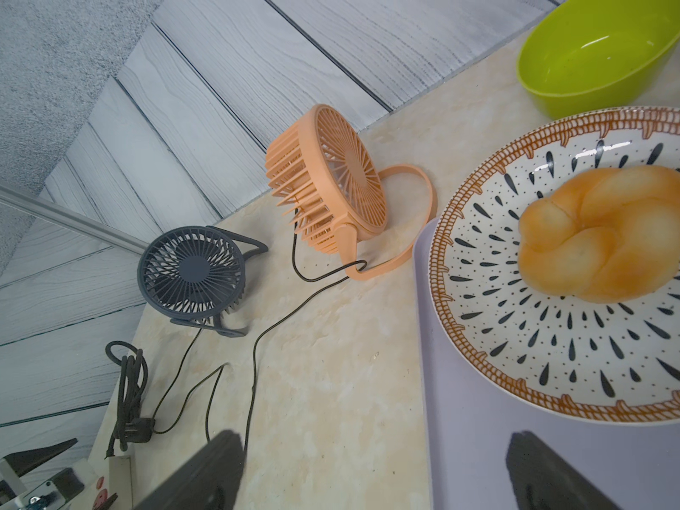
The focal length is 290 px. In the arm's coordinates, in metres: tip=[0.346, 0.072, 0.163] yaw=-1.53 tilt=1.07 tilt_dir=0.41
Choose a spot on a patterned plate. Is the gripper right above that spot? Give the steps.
Patterned plate: pixel (665, 356)
Spot straight below the gripper: (491, 438)
Gap right in the image ≈ 0.105 m
Gap up in the image ≈ 0.039 m
Image right, in the arm's axes = (cos(yaw), sin(yaw)) = (cos(-1.53), sin(-1.53)) = (0.041, -0.999)
Image up, in the arm's axes = (-sin(yaw), cos(yaw)) = (0.999, 0.041)
Move = gap right × image right + gap up × image up = 0.105 × (0.041, -0.999) + 0.039 × (0.999, 0.041) = (0.043, -0.103) m
Target = tip + move = (0.346, 0.072) + (0.043, -0.103) = (0.389, -0.031) m
Distance to move = √(0.043² + (-0.103)²) = 0.112 m
Lined up (within 0.02 m)? 0.112 ≥ 0.02, so no
